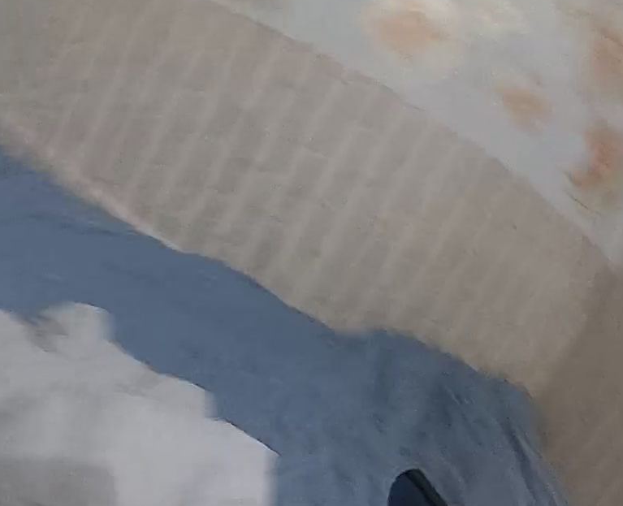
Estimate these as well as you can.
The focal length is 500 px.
farthest of the point at [187, 374] and the point at [395, 212] = the point at [395, 212]
farthest of the point at [301, 114] and the point at [307, 436] = the point at [301, 114]
Euclidean the point at [170, 190]–the point at [395, 212] = 20.8 inches
the point at [504, 288] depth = 47.9 inches
sensor-to-point at [244, 172] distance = 45.1 inches
depth at the point at [170, 190] = 45.1 inches
distance from the point at [301, 114] to the point at [504, 288] = 25.4 inches
